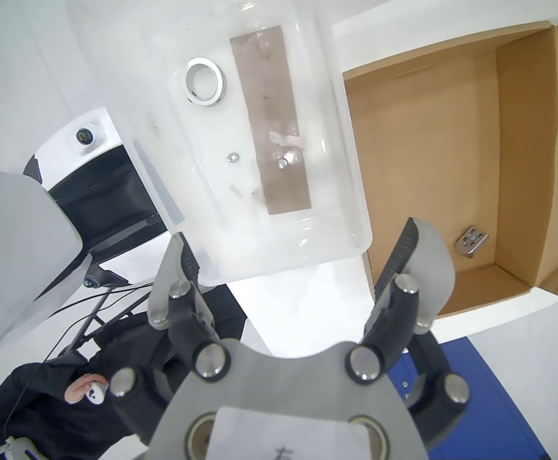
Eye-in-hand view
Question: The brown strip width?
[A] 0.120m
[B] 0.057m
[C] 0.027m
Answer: B

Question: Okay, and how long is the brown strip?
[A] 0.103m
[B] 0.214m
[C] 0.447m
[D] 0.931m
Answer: B

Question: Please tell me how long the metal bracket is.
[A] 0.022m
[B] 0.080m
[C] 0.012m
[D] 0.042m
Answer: D

